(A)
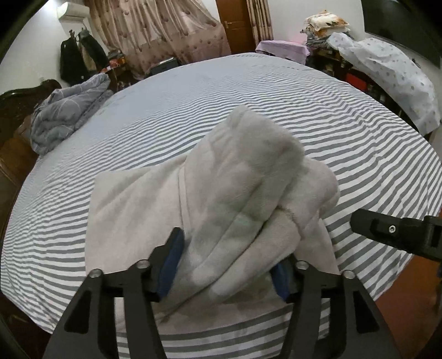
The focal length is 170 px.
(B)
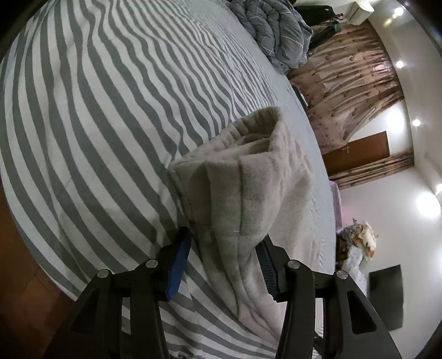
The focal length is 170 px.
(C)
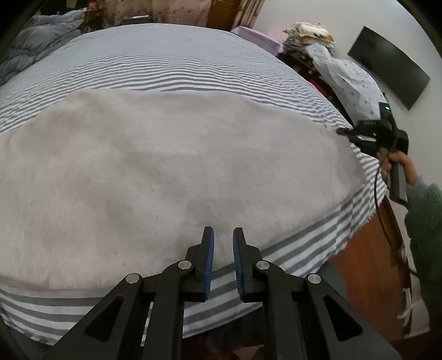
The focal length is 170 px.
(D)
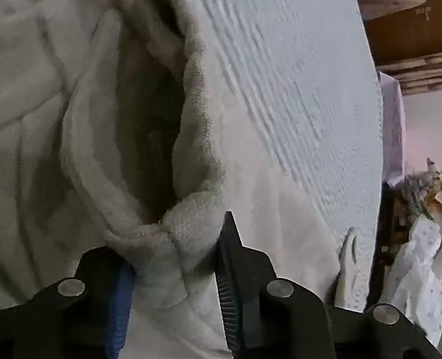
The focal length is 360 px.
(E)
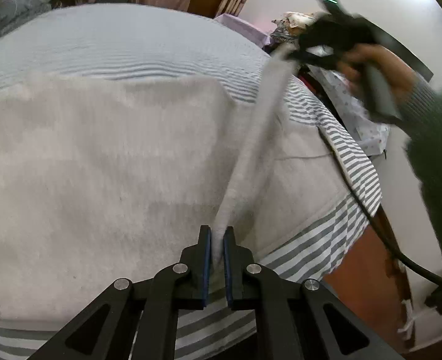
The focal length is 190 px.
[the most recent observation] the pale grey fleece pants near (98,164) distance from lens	14.0 centimetres
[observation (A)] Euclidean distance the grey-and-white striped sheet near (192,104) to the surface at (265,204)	47.7 centimetres
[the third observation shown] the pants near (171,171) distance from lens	15.3 centimetres
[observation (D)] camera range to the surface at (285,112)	41.0 centimetres
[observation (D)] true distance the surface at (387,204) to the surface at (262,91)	217.8 centimetres
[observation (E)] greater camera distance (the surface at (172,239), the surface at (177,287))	the surface at (172,239)
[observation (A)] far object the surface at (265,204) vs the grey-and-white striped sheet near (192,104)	the grey-and-white striped sheet near (192,104)
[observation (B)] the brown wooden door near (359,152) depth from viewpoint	272.8 centimetres
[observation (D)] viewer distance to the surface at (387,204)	222.7 centimetres
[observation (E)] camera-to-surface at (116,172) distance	14.5 centimetres
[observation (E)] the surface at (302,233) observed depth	20.6 centimetres
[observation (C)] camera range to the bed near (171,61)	32.5 centimetres
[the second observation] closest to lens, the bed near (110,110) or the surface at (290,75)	the bed near (110,110)
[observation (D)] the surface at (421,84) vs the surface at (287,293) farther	the surface at (421,84)
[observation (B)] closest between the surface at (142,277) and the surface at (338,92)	the surface at (142,277)
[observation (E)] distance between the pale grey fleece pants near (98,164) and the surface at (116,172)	1.9 centimetres
